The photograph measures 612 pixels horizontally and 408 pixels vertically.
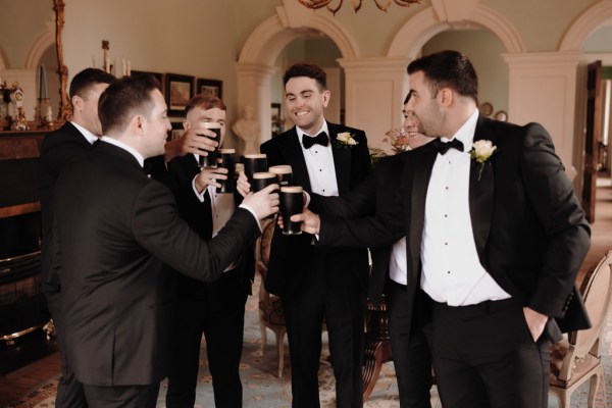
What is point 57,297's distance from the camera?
2859mm

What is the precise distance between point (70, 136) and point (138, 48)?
446 cm

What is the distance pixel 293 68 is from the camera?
294 centimetres

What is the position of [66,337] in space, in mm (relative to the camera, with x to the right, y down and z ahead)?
(-813, 452, 2113)

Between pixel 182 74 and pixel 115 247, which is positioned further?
pixel 182 74

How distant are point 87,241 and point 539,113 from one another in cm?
789

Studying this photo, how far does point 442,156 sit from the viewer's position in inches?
88.0

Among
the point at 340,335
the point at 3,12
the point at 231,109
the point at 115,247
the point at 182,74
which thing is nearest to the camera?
the point at 115,247

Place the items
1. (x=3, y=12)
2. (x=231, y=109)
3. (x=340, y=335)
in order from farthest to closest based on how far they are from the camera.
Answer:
(x=231, y=109)
(x=3, y=12)
(x=340, y=335)

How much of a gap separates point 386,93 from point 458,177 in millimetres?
7125

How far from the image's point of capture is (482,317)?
212 centimetres

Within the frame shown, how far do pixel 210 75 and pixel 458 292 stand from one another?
24.0 feet

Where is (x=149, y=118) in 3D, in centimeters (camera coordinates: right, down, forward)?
(-52, -29, 209)

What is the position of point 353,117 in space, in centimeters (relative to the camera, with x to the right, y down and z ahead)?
(71, -129, 930)

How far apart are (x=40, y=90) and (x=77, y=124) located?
266cm

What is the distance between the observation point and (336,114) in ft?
48.8

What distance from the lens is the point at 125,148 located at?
6.78 feet

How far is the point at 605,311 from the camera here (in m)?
3.32

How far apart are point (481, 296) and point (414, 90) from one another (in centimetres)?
75

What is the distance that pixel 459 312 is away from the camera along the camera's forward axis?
2170 millimetres

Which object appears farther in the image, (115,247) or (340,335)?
(340,335)

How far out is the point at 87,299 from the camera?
2.03 m
